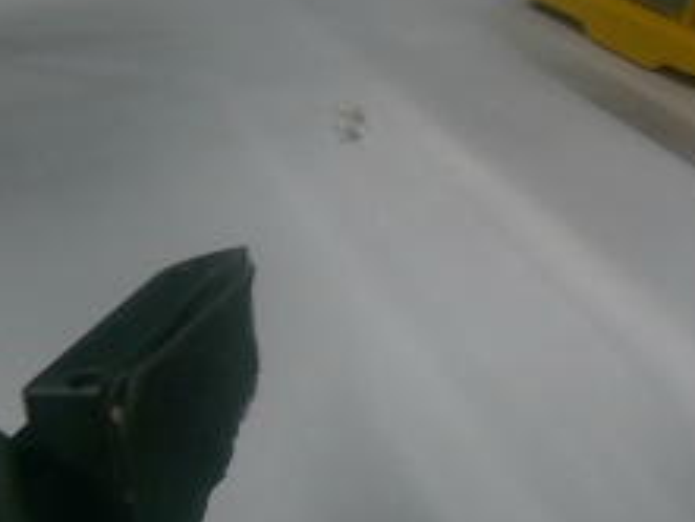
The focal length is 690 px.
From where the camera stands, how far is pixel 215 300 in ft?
0.286

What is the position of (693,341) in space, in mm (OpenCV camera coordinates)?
(104, 24, 194)

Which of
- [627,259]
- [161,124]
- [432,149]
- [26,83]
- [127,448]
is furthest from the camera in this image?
[26,83]

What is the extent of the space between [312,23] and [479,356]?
0.289m

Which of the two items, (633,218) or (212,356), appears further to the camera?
(633,218)

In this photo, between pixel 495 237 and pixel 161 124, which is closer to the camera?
pixel 495 237

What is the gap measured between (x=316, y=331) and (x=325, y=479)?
53 millimetres

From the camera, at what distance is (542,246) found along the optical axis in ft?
0.774

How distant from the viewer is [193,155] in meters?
0.310

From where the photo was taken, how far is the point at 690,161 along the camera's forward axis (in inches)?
10.57

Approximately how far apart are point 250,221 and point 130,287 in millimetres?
49

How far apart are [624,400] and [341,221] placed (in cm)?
12.4

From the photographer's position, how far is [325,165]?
0.293 meters

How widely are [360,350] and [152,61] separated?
257 mm

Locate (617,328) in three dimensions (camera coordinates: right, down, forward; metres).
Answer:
(0.084, 0.021, 0.202)

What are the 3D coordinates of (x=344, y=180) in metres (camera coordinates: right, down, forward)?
(0.000, -0.033, 0.283)

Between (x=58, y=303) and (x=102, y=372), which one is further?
(x=58, y=303)

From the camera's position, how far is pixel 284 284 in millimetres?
236

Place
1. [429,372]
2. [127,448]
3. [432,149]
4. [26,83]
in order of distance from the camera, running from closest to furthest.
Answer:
[127,448] < [429,372] < [432,149] < [26,83]

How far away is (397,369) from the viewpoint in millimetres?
201

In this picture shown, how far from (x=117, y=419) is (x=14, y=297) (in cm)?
20.0

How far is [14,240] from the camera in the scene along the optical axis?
10.84 inches

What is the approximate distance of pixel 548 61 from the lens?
35.5cm
